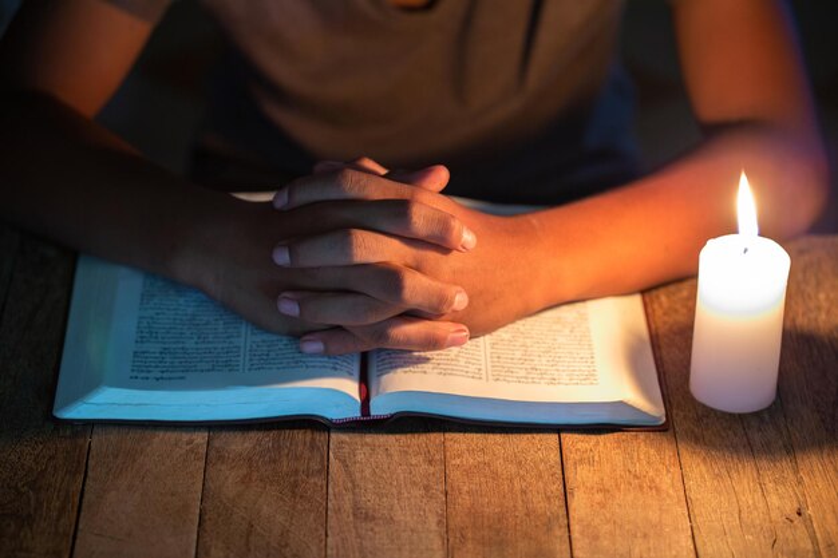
Longest side of the white candle — how long, in mm? Answer: 119 mm
Give me the longest visible dimension of the open book. Report lengths in mm. Answer: 303 mm
From the camera, how far is the white candle, in mm? Answer: 918 mm
Give your best guess for how wide the white candle is. Report lengths in mm. Answer: 41 mm
If you stretched a string from the open book at column 275, row 379 straight to the white candle at column 738, row 317, how long would it be, in mm? Answer: 234 mm
